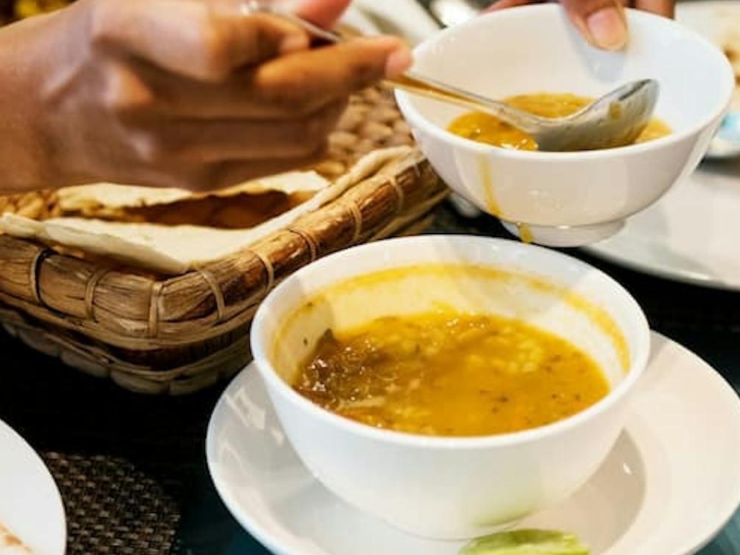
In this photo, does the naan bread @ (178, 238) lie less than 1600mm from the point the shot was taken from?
yes
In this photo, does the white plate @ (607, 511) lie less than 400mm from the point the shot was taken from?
no
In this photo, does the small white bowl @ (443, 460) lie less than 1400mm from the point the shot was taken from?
yes
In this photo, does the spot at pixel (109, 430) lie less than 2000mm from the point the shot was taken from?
yes
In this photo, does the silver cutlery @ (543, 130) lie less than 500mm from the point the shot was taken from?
no
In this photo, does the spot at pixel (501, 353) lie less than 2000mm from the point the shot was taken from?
yes
